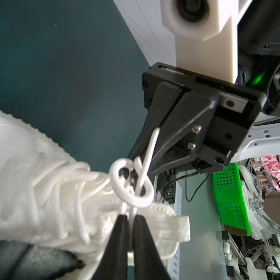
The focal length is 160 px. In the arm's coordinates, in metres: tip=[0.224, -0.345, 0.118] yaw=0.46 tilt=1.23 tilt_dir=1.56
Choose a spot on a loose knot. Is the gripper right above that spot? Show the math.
Loose knot: pixel (127, 193)
Going straight down, the gripper lands at: (87, 226)
Offset right in the picture ≈ -0.013 m (measured parallel to the ground, though from here the point appears right of the landing spot)
Offset up in the picture ≈ 0.014 m
Picture right, in the arm's axes = (cos(yaw), sin(yaw)) = (cos(0.46), sin(0.46)) = (0.896, 0.444)
Picture up, in the arm's axes = (-sin(yaw), cos(yaw)) = (-0.444, 0.896)
Move = offset right × picture right + offset up × picture up = -0.013 × (0.896, 0.444) + 0.014 × (-0.444, 0.896) = (-0.018, 0.007) m
New position = tip + move = (0.224, -0.345) + (-0.018, 0.007) = (0.206, -0.338) m
Length of the move = √((-0.018)² + 0.007²) = 0.019 m
Lined up (within 0.02 m)? 0.019 < 0.02, so yes
